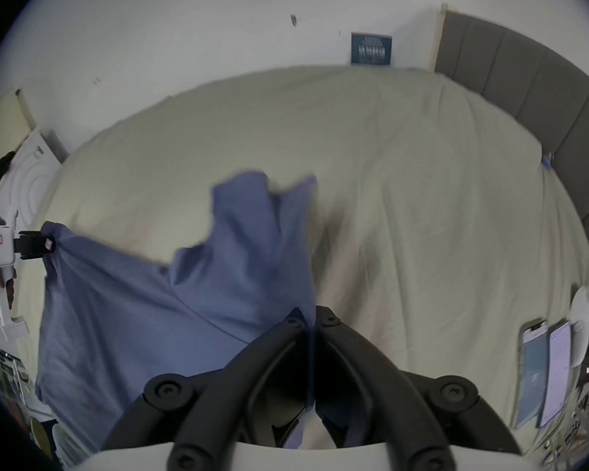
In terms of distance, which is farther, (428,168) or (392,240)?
(428,168)

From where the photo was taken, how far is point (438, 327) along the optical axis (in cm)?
15.2

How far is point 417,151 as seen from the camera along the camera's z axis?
0.256 metres

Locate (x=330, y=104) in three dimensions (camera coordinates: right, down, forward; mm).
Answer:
(68, -268, 352)

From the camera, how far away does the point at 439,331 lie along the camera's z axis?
15.0cm

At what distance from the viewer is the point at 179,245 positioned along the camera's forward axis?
0.760ft

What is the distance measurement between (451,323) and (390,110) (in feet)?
1.255

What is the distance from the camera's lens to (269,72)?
1.801 feet

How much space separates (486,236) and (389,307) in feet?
0.541

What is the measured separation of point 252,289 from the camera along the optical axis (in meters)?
0.191

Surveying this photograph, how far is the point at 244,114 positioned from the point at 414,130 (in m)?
0.338

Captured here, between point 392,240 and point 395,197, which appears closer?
point 392,240

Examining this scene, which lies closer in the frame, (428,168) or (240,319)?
(240,319)

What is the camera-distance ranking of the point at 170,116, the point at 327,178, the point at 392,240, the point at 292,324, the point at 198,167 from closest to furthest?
the point at 292,324, the point at 392,240, the point at 327,178, the point at 198,167, the point at 170,116

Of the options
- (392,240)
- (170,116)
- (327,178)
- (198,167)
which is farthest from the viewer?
(170,116)

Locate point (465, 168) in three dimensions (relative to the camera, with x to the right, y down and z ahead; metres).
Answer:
(0.266, -0.102, 0.228)

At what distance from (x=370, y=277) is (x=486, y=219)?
0.189 m

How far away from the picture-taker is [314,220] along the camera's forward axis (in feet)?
0.737

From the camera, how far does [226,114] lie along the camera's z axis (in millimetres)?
387

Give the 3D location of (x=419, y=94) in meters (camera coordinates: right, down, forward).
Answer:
(0.308, -0.354, 0.359)

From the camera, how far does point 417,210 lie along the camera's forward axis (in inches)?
8.34

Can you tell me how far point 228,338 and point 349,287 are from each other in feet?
0.421

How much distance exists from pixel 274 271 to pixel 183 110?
22.06 inches
